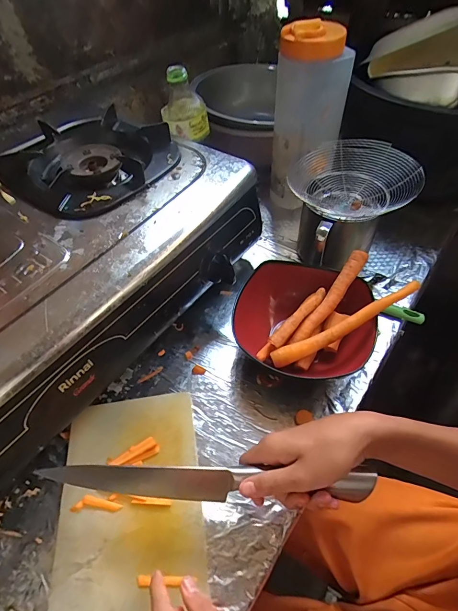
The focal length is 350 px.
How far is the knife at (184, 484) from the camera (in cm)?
34.1
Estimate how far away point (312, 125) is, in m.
0.560
